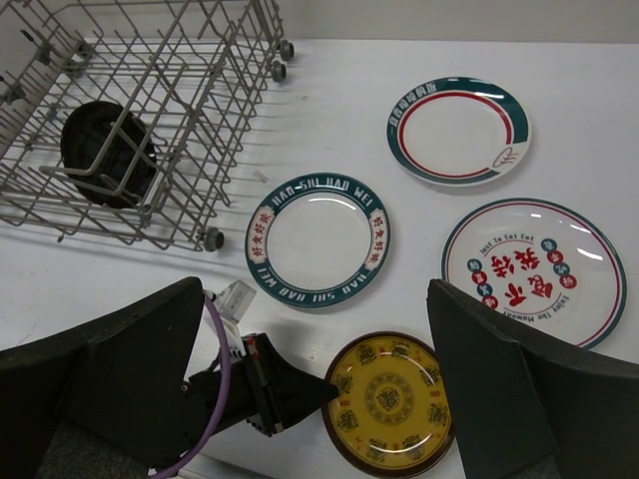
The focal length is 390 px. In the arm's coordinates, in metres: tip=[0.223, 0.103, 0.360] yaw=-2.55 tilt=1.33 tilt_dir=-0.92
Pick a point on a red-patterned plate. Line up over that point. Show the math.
Red-patterned plate: at (534, 264)
Spot straight below the gripper: (384, 381)
Error right in the picture ≈ 0.189 m
Error up in the picture ≈ 0.131 m
Picture right, in the arm's axes = (cos(yaw), sin(yaw)) = (cos(-2.55), sin(-2.55)) = (-0.830, -0.558)
Picture up, in the arm's axes = (-sin(yaw), cos(yaw)) = (0.558, -0.830)
Move = error right × picture right + error up × picture up = 0.189 × (-0.830, -0.558) + 0.131 × (0.558, -0.830) = (-0.084, -0.214) m
Target = tip + move = (0.223, 0.103) + (-0.084, -0.214) = (0.139, -0.111) m
Length of the move = √((-0.084)² + (-0.214)²) = 0.230 m
Lined up already (within 0.02 m)? 0.230 ≥ 0.02, so no
